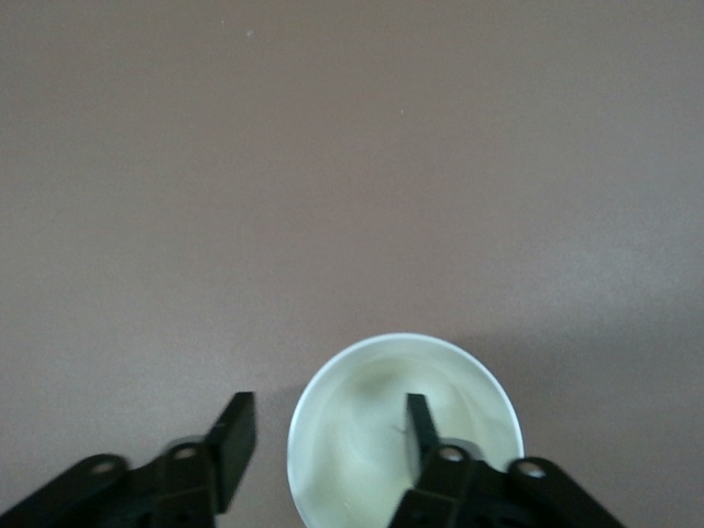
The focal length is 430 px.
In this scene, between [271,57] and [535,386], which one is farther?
[271,57]

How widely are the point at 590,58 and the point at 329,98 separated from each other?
16.8cm

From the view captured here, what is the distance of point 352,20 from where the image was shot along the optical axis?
283 mm

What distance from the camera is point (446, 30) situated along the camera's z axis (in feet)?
0.913

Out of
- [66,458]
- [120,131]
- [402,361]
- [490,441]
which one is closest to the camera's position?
[490,441]

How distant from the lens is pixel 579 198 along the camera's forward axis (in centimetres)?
24.7

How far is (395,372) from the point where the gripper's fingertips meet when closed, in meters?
0.051

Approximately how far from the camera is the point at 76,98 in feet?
0.904

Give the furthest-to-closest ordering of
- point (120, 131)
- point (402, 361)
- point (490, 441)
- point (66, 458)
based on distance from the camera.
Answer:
point (120, 131) > point (66, 458) > point (402, 361) > point (490, 441)

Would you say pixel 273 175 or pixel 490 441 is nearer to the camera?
pixel 490 441

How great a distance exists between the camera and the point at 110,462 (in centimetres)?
11.0

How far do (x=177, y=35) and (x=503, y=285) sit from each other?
0.266 m

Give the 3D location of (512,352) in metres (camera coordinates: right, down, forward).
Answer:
(0.083, 0.045, 0.227)

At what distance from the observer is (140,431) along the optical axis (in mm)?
224

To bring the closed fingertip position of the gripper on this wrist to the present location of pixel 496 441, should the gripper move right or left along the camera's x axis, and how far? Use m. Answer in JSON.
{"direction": "right", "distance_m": 0.063}

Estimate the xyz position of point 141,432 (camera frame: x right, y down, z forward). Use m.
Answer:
(-0.113, 0.087, 0.223)

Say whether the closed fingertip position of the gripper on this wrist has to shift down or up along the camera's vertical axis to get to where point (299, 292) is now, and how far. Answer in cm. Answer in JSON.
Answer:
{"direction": "up", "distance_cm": 4.9}

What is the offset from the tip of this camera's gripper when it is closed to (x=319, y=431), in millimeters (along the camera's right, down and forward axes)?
(-5, 6, 15)

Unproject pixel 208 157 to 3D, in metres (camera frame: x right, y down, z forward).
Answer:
(-0.091, -0.068, 0.262)

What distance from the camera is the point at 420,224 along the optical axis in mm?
246

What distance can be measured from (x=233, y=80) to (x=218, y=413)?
8.04 inches

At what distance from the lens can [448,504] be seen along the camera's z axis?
0.090 m

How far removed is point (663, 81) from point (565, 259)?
13.6 centimetres

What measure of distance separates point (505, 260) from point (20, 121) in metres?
0.316

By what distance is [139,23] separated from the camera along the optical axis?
11.36 inches

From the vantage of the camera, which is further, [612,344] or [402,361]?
[612,344]

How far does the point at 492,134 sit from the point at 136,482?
24.6 cm
